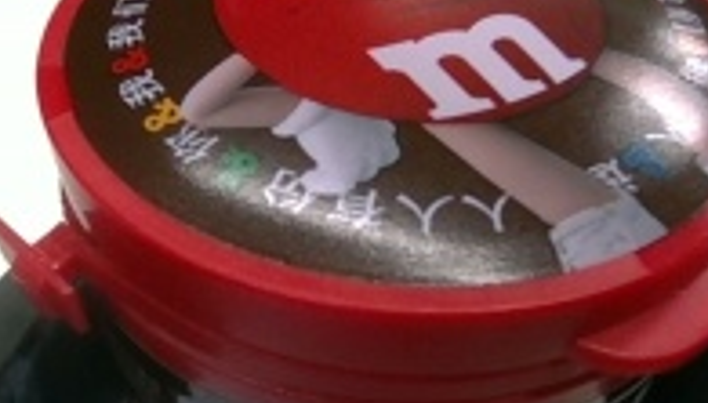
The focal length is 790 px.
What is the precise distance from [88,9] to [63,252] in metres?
0.025

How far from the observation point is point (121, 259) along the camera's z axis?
6.4cm

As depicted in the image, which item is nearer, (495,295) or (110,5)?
(495,295)

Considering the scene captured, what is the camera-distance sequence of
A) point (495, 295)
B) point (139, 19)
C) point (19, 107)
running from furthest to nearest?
point (19, 107)
point (139, 19)
point (495, 295)

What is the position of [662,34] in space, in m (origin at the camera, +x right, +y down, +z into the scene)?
(0.030, -0.016, 0.079)

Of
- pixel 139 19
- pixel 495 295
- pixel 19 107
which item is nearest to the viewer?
pixel 495 295

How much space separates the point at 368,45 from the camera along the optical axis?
7.6 cm

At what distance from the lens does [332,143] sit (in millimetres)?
66

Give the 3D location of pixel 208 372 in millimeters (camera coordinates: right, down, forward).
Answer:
(-12, 14, 65)

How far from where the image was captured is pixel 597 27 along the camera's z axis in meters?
0.080

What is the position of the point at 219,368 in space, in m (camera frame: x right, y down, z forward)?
(-0.011, 0.014, 0.064)

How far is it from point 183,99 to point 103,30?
1.5 centimetres

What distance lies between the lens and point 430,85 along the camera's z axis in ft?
0.237

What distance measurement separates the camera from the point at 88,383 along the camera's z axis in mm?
83

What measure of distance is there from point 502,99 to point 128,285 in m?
0.036

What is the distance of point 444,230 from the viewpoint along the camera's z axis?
6.1 cm

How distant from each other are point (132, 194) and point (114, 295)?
0.012 meters

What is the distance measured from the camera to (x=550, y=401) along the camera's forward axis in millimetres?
64

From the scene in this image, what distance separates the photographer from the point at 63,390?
3.00 inches

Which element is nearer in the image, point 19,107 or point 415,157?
point 415,157

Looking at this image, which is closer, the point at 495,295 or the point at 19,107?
the point at 495,295

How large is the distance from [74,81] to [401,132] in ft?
0.100

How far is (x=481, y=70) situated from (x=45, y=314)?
1.87 inches
